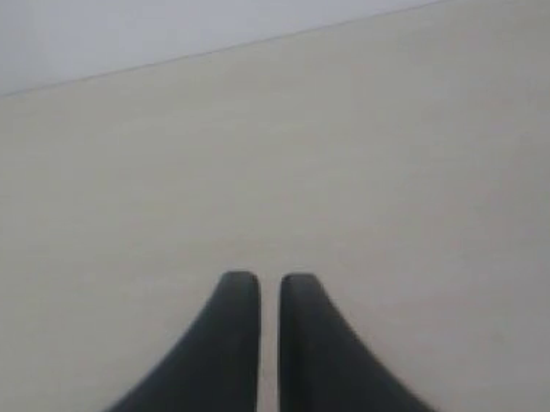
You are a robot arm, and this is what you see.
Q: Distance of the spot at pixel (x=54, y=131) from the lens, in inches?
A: 24.0 in.
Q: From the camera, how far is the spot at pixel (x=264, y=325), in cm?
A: 9.6 cm.
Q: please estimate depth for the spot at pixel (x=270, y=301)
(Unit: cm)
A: 10.4 cm.
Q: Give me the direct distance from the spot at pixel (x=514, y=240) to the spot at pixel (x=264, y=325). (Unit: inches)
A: 12.2 in.
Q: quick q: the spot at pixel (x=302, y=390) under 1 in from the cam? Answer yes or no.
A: No.
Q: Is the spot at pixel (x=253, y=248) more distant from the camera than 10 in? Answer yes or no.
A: Yes.
